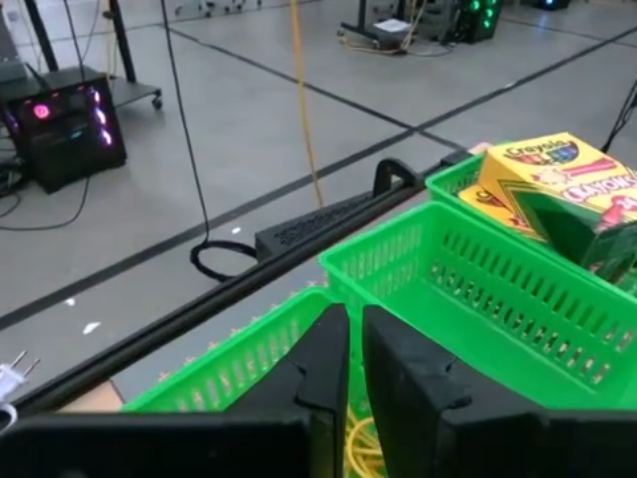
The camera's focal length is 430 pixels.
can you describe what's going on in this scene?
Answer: a dark gripper is reaching over some green plastic baskets, one of which holds yellow and green crayola crayon boxes. there's something yellow and cord-like between the gripper's fingers. behind them is a grey floor with cables and computer equipment with glowing lights.
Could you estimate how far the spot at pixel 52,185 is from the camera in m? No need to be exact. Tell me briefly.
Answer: Estimated at 2.1 m.
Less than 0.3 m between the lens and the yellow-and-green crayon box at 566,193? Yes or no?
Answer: yes
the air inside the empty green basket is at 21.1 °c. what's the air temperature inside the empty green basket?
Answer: 21.1 °c
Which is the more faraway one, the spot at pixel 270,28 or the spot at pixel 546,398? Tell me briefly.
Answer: the spot at pixel 270,28
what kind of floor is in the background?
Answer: smooth grey floor with dark lines
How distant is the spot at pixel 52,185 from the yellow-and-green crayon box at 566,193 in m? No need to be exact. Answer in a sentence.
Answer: I get 2.4 m.
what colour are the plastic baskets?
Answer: bright green
